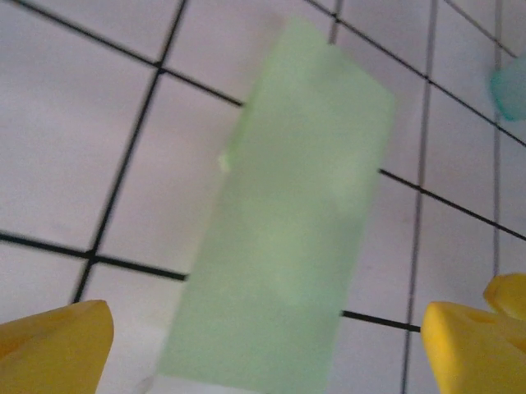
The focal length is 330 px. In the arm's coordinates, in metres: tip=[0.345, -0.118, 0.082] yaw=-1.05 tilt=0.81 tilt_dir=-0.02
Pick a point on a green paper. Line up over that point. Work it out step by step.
Green paper: pixel (255, 326)
Where the gripper would land: (192, 297)
Error right in the picture ≈ 0.034 m
Error up in the picture ≈ -0.015 m
Picture right, in the arm's axes = (cos(yaw), sin(yaw)) = (cos(-1.05), sin(-1.05)) = (0.498, -0.867)
Picture up, in the arm's axes = (-sin(yaw), cos(yaw)) = (0.867, 0.498)
Move = error right × picture right + error up × picture up = 0.034 × (0.498, -0.867) + (-0.015) × (0.867, 0.498) = (0.004, -0.037) m
Goal = tip + move = (0.345, -0.118) + (0.004, -0.037) = (0.349, -0.155) m
Distance to move = √(0.004² + (-0.037)²) = 0.037 m
Lined up before the move (within 0.02 m)? 0.037 ≥ 0.02, so no
